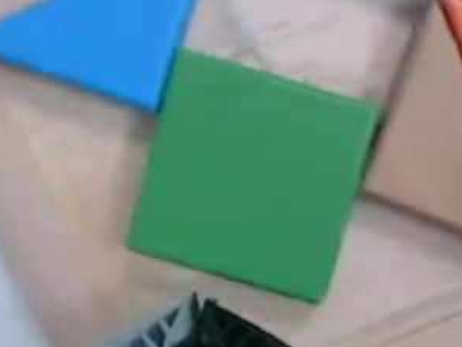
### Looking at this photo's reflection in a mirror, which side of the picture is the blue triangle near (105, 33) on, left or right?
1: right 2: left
1

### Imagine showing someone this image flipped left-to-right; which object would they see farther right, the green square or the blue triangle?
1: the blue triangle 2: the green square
1

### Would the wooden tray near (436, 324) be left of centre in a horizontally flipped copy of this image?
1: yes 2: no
1

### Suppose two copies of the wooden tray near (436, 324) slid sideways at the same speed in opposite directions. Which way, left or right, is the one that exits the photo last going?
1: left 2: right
1

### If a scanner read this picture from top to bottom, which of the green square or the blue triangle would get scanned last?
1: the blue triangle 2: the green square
2

